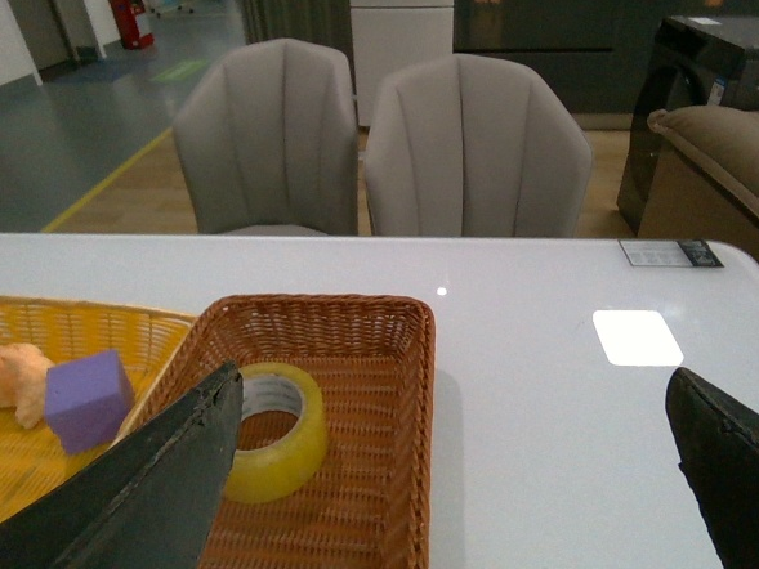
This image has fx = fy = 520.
To point my fingers straight at the tape, up or down in my image?

down

i need the depth for the tape
I need it in cm. Number only.

40

Is the tape left or right of the gripper, and by how much? I need it in cm.

12 to the left

